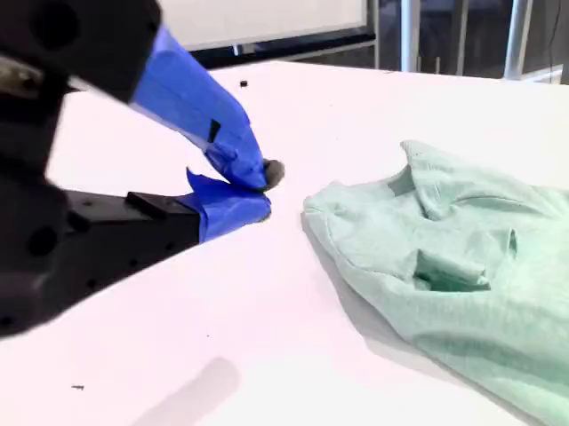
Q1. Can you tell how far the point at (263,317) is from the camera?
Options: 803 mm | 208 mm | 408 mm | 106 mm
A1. 106 mm

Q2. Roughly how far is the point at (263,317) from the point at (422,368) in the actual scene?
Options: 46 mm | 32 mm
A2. 46 mm

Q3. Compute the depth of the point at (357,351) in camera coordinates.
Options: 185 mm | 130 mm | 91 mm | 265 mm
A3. 91 mm

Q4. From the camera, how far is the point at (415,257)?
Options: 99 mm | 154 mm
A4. 99 mm

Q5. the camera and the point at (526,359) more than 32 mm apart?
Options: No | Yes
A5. Yes

